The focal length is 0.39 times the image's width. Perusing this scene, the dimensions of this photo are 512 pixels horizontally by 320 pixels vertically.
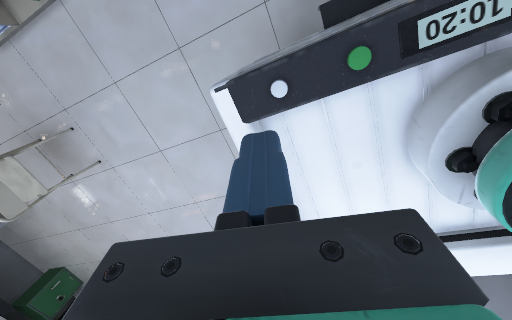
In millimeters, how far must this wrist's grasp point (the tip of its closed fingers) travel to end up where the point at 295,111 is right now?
133

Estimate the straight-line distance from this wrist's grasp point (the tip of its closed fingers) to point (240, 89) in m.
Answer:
0.106

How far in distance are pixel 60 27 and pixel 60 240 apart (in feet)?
9.153

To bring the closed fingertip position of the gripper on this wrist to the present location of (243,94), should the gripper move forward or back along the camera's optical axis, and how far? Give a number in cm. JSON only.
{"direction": "forward", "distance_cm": 8.7}

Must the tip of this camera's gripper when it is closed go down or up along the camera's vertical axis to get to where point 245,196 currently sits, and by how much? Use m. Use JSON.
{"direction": "down", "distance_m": 0.021}

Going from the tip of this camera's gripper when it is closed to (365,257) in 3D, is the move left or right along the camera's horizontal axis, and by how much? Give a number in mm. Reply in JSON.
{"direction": "right", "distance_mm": 17}

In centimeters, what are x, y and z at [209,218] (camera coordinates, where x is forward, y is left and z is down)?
(214.7, 47.3, 59.5)

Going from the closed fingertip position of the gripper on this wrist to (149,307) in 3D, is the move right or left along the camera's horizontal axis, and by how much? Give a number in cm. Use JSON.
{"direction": "left", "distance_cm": 2.4}

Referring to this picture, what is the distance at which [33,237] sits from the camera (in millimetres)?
2948

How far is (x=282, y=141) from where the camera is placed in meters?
0.259

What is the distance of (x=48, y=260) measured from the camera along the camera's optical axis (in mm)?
3230

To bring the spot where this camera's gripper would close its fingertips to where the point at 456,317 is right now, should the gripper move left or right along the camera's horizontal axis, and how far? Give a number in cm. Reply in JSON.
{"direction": "right", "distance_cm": 2.5}

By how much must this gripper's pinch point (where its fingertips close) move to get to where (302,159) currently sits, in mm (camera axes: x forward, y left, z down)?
(146, -55, 8)

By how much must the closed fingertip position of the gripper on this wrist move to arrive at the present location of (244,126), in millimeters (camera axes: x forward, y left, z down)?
(104, 16, -28)

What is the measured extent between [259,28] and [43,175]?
2.655 meters

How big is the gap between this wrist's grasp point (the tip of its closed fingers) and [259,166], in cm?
3.5

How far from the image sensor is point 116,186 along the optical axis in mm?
2137

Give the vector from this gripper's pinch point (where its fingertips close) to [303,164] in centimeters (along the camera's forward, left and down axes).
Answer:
(15.0, -5.7, 1.4)

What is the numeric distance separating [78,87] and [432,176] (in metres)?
2.189

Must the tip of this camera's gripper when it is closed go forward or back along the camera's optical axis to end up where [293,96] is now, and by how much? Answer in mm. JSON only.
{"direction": "forward", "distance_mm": 80}
